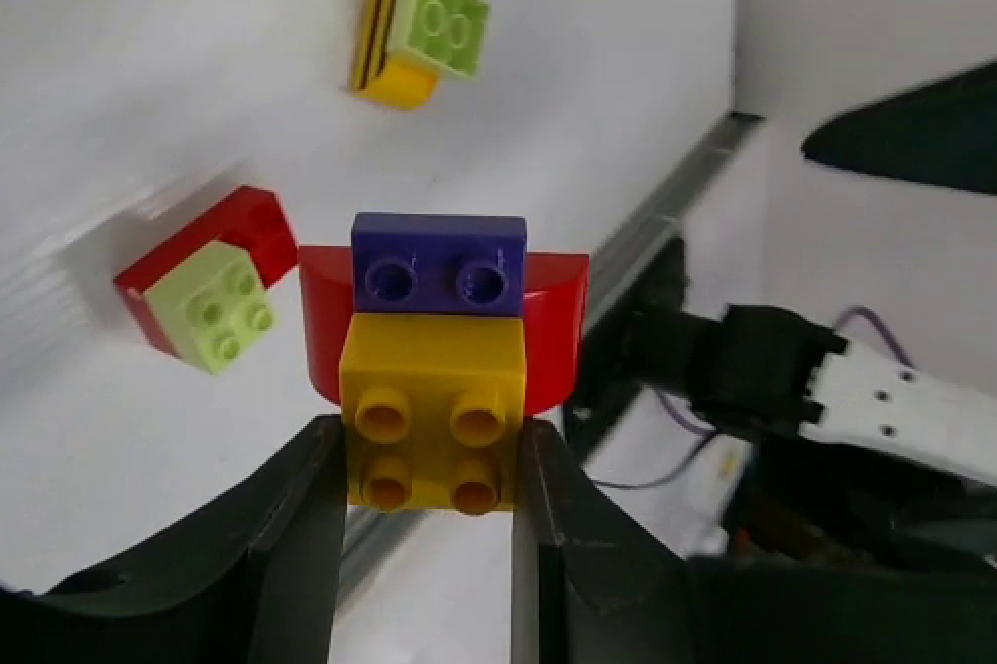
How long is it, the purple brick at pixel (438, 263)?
Around 3.2 centimetres, longest side.
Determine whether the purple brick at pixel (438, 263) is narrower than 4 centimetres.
yes
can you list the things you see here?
there are some colourful toy bricks, dark gripper fingers, a metal rail, some thin cables, and a black and white mechanical part.
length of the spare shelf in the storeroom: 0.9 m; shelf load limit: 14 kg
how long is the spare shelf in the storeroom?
0.9 m
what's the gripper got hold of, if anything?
it's holding a stack of toy bricks by the yellow one, with purple and red pieces attached.
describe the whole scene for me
a close-up view looks past two dark gripper fingers at colourful toy bricks over a white surface. a couple of other small brick pieces sit further back on the surface. on the right there's a metal edge, some black and white equipment and a thin purple cable, all a bit blurry.
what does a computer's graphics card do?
it handles the work of drawing images and video for the screen.
